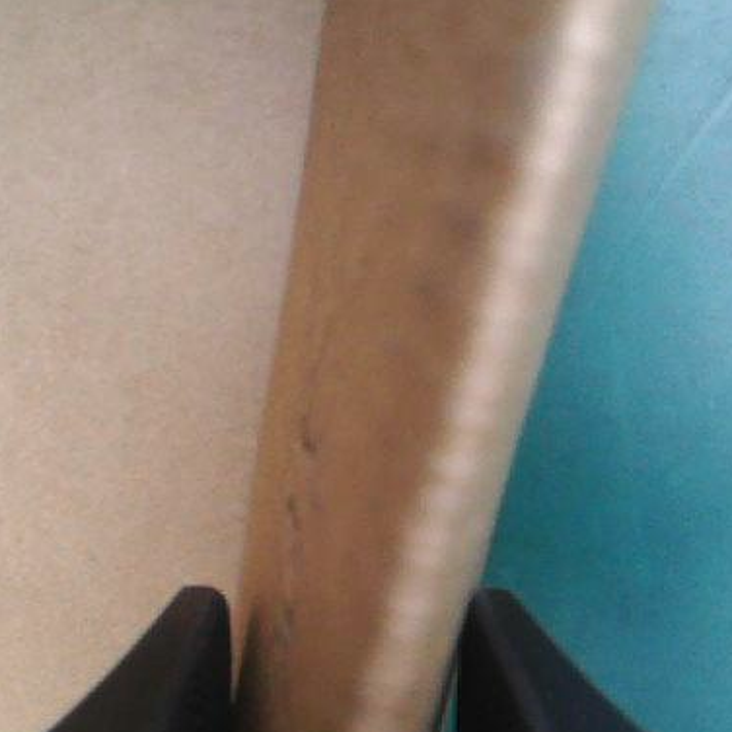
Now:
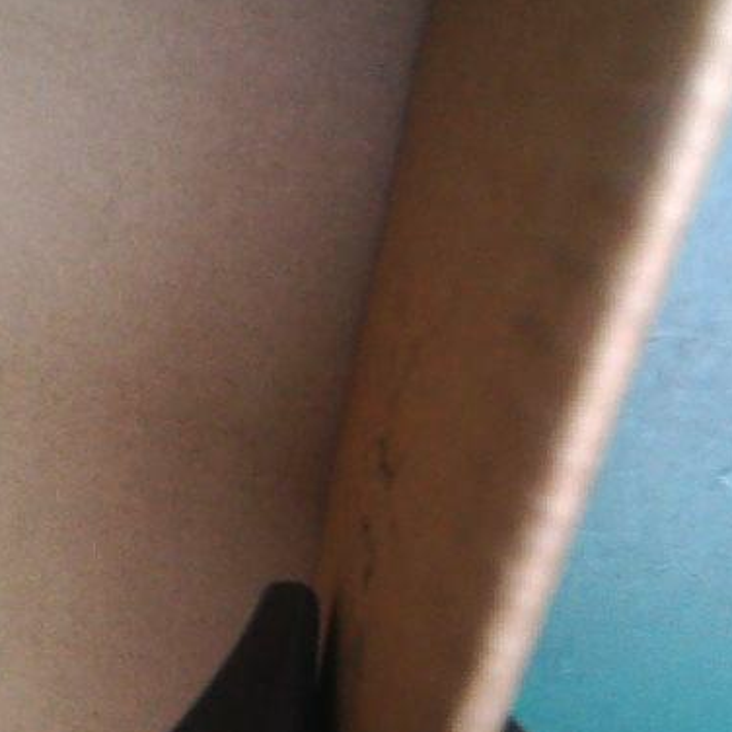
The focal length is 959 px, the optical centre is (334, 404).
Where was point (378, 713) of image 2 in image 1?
on the gripper
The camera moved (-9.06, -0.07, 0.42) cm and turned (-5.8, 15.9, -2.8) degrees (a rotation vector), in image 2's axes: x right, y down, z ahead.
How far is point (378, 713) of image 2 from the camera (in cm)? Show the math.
Match in image 1: it moves with the camera, so can't triangulate
Estimated depth ~ 7.7 cm
